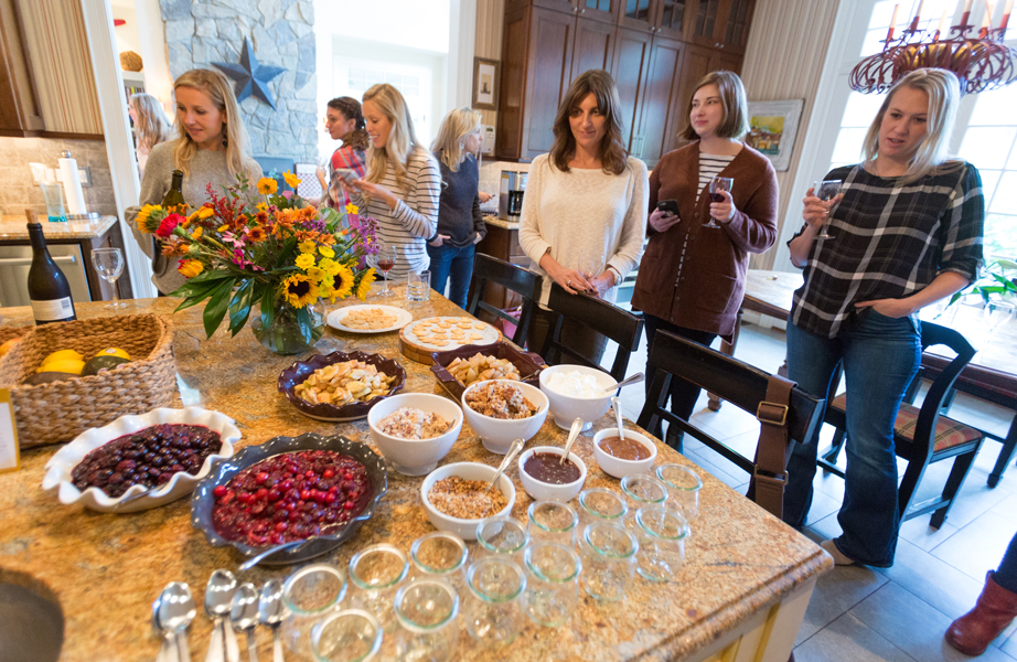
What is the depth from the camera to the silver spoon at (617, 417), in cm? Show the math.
Edges: (615, 396), (621, 440)
Physical size across the view ≈ 9.2 cm
Size in the image = √((621 − 615)² + (440 − 396)²) = 44 px
Focal length ≈ 480 px
Depth = focal length × physical size / size in the image = 480 × 9.2 / 44 = 100.4 cm
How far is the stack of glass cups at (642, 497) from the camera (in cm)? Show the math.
Edges: (633, 475), (633, 532)
Physical size across the view ≈ 9.8 cm
Size in the image = 532 − 475 = 57 px
Depth = focal length × physical size / size in the image = 480 × 9.8 / 57 = 82.5 cm
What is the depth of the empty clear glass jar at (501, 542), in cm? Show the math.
Edges: (477, 541), (528, 541)
Physical size across the view ≈ 7.1 cm
Size in the image = 528 − 477 = 51 px
Depth = focal length × physical size / size in the image = 480 × 7.1 / 51 = 66.8 cm
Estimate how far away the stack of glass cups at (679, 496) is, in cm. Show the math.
Edges: (673, 463), (693, 521)
Physical size across the view ≈ 10.8 cm
Size in the image = √((693 − 673)² + (521 − 463)²) = 61 px
Depth = focal length × physical size / size in the image = 480 × 10.8 / 61 = 85.0 cm
